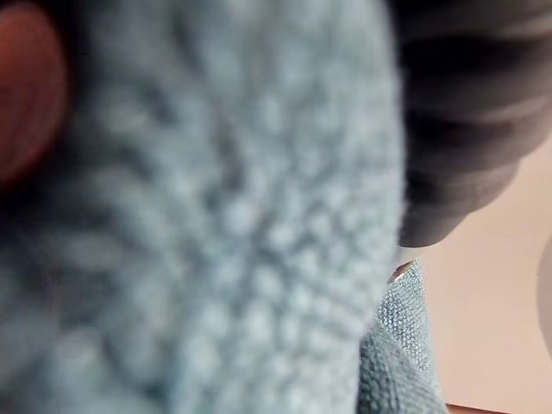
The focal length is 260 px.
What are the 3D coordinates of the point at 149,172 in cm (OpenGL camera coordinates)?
(-2.0, 0.6, -4.0)

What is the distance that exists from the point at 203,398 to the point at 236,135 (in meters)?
0.045

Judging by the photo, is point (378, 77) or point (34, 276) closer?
point (34, 276)

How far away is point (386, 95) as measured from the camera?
7.1 cm

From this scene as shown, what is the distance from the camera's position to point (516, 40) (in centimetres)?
4.5

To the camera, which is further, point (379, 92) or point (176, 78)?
point (379, 92)

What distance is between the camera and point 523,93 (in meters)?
0.053

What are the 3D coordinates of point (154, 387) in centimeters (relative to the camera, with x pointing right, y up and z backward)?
(-2.0, -2.6, -4.0)

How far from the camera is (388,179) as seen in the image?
0.255 feet

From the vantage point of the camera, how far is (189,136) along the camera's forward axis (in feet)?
0.129

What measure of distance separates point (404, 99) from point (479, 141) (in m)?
0.024

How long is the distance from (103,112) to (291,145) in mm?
36

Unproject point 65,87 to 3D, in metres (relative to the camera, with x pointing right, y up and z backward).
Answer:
(-0.032, 0.019, -0.038)

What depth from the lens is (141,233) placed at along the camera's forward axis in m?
0.039

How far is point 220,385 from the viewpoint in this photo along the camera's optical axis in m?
0.046

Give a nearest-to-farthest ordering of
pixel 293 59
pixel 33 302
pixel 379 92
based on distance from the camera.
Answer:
1. pixel 33 302
2. pixel 293 59
3. pixel 379 92

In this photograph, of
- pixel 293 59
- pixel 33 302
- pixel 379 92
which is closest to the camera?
pixel 33 302

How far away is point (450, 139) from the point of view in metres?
0.070

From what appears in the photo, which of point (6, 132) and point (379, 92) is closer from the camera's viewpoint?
point (6, 132)

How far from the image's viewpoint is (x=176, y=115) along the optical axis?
3.9 cm

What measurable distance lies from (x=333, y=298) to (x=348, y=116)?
0.157 feet

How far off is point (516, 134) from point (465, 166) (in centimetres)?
1.4

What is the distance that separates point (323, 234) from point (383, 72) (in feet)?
0.141
